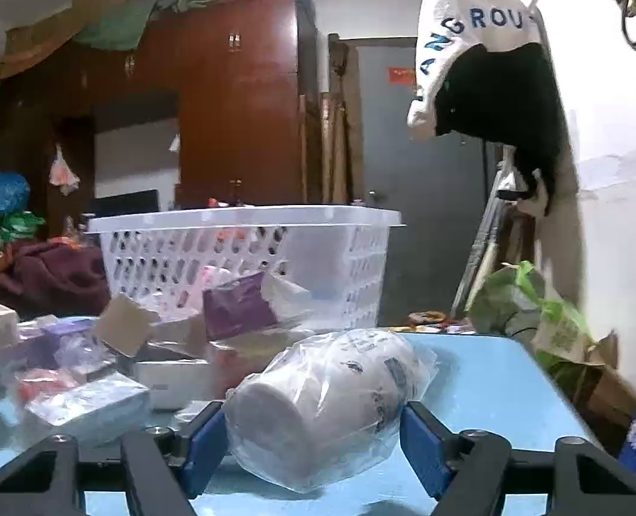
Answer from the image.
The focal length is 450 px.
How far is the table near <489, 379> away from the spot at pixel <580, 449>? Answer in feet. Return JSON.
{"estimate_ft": 0.9}
